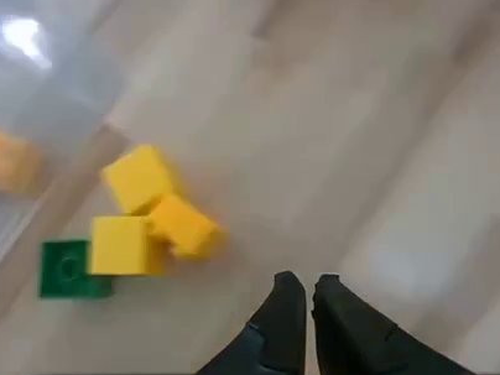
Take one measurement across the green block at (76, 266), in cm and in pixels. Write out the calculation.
Actual span ≈ 3.2 cm
Opposite edges: (76, 239), (76, 298)
Apparent span = 298 - 239 = 59 px
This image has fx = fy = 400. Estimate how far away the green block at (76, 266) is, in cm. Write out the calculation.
Depth = focal length × actual span / apparent span = 400 × 3.2 / 59 = 21.7 cm
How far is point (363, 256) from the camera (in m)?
0.219
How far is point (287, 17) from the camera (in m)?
0.246
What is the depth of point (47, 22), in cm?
26.5
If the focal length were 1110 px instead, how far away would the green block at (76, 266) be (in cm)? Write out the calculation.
Depth = focal length × actual span / apparent span = 1110 × 3.2 / 59 = 60.2 cm
